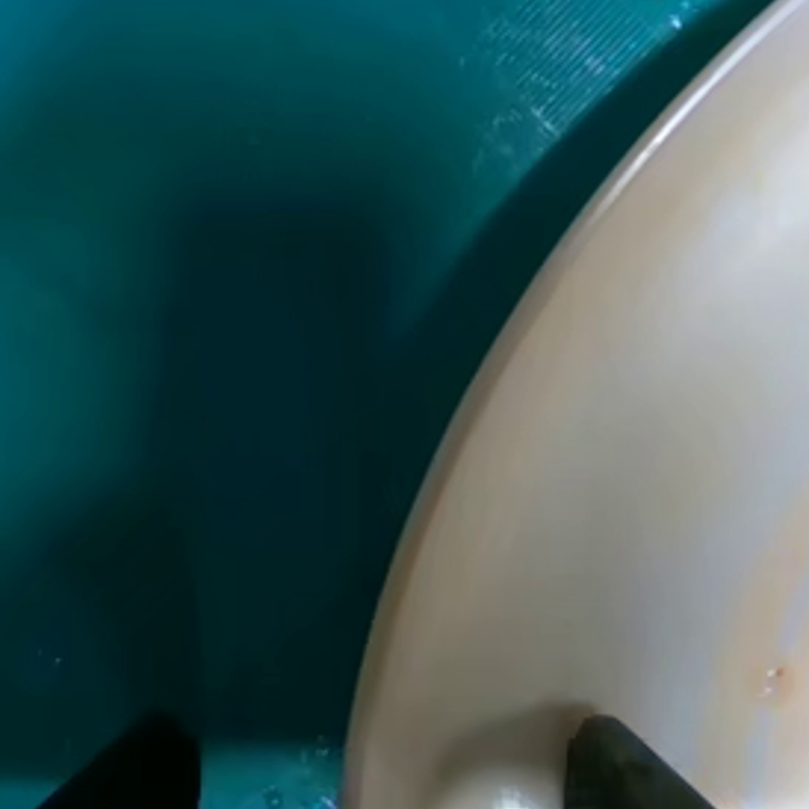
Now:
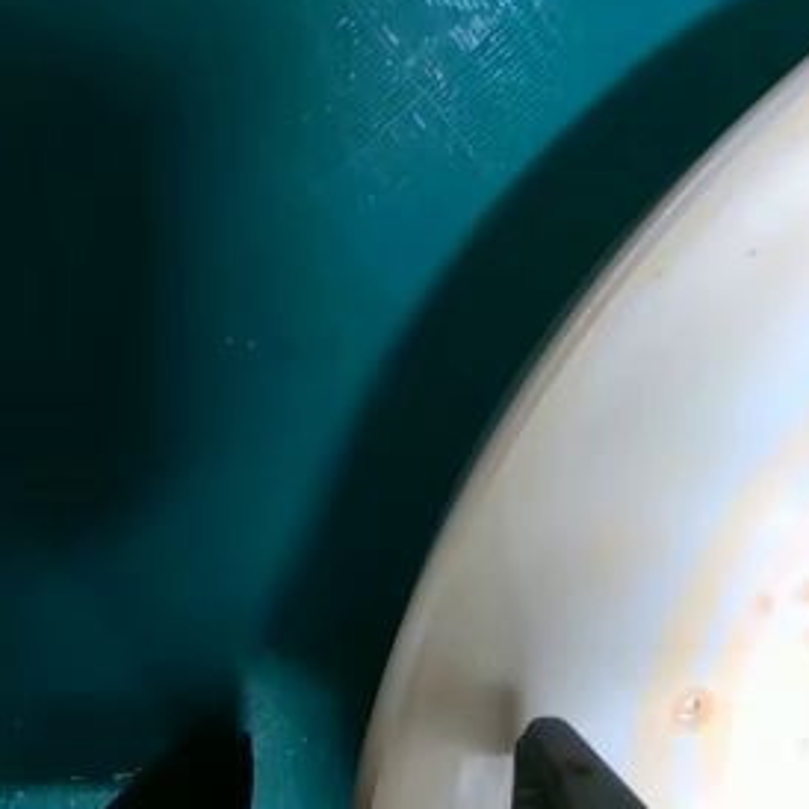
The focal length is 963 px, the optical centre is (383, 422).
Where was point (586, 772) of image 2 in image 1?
on the gripper
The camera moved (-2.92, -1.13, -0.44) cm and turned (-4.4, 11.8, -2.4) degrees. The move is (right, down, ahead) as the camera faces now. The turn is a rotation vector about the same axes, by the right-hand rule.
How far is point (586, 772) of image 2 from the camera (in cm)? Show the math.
Match in image 1: it moves with the camera, so can't triangulate
Depth by eye ≈ 7.9 cm
